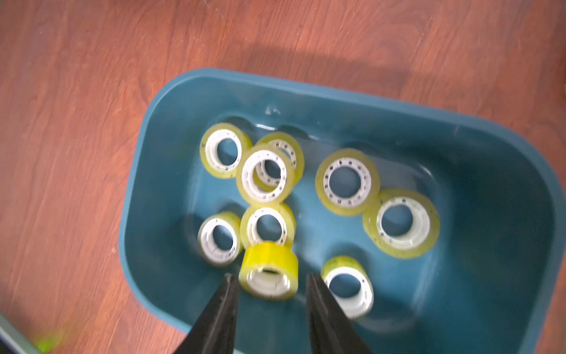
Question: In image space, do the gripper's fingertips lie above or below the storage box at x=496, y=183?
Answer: below

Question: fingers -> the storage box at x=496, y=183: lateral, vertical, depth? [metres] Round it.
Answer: 0.13 meters right, 0.03 meters up, 0.04 meters forward

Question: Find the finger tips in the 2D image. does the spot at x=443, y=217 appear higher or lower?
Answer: higher

